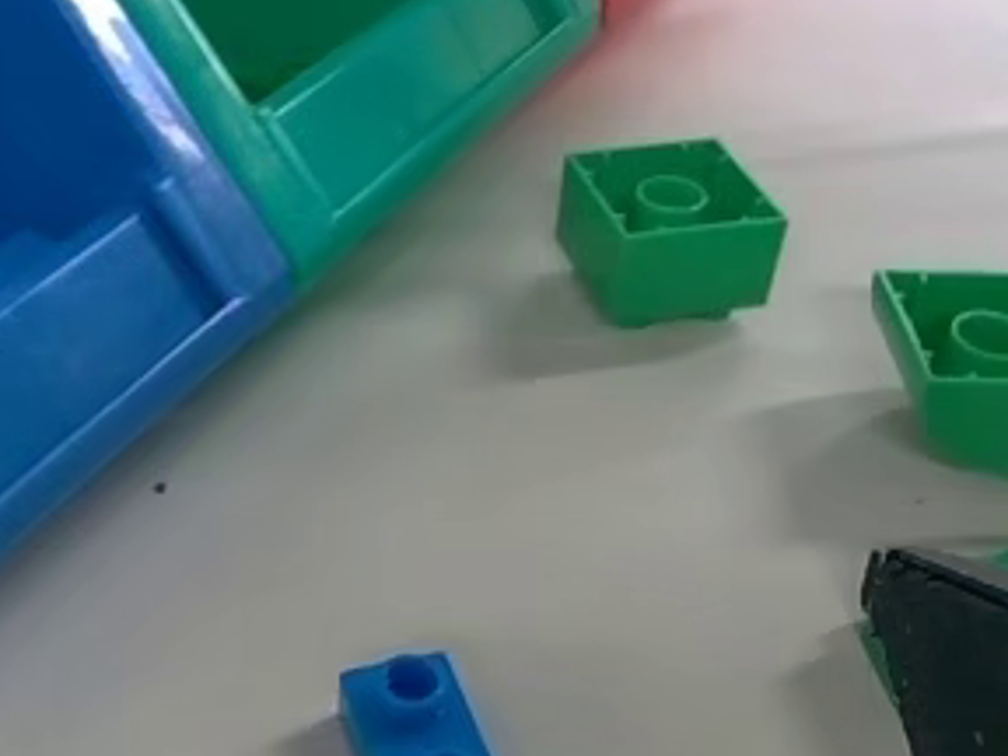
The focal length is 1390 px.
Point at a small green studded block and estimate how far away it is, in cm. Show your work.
Pixel: (673, 232)
Endpoints: (562, 243), (785, 221)
Span in pixels = √((785 - 562)² + (243 - 221)²) = 224 px
Real span ≈ 4.2 cm
Depth = focal length · real span / span in pixels = 1390 · 4.2 / 224 = 26.1 cm
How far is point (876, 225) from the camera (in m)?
0.285
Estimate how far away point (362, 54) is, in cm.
24.2
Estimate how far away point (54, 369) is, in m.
0.190
